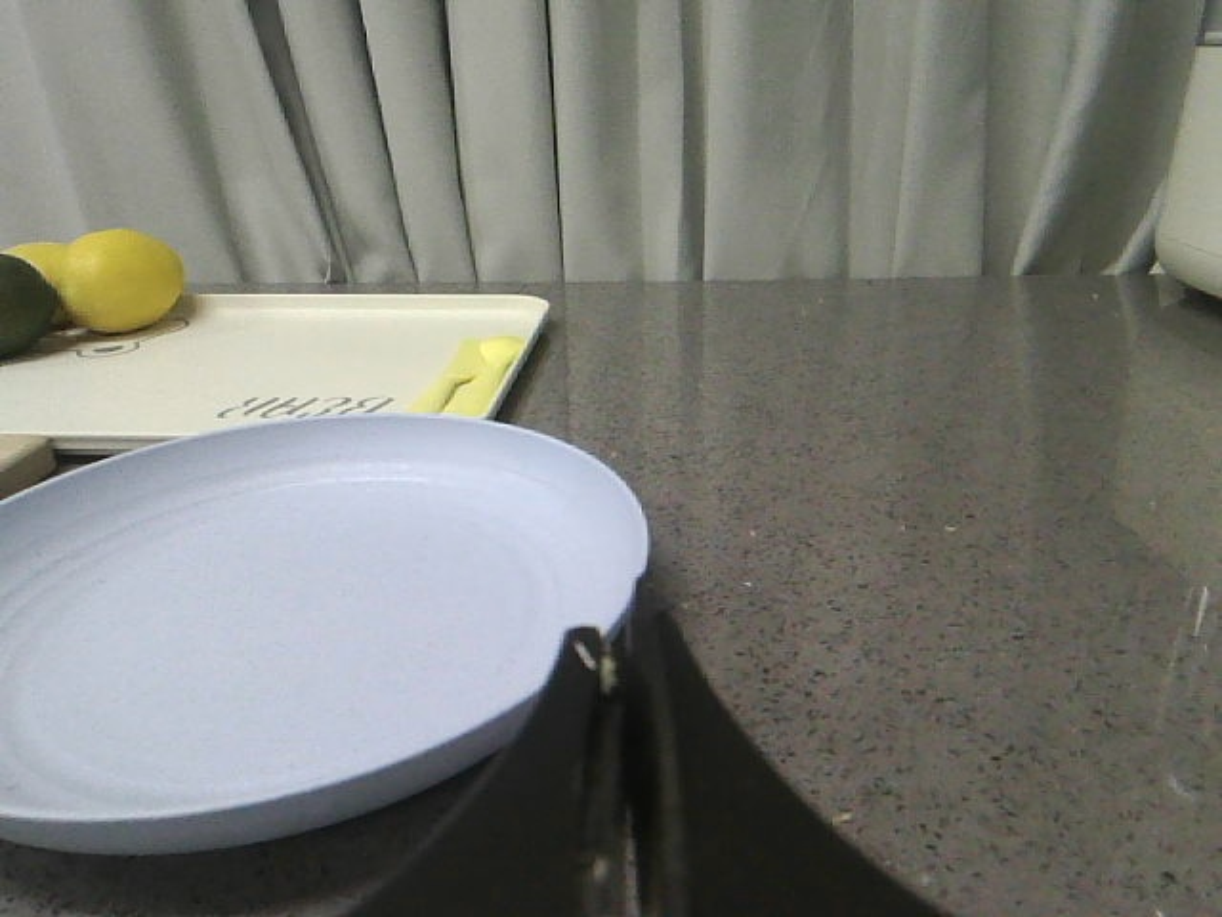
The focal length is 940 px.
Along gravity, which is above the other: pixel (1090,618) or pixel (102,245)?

Pixel (102,245).

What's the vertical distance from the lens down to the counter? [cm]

16.9 centimetres.

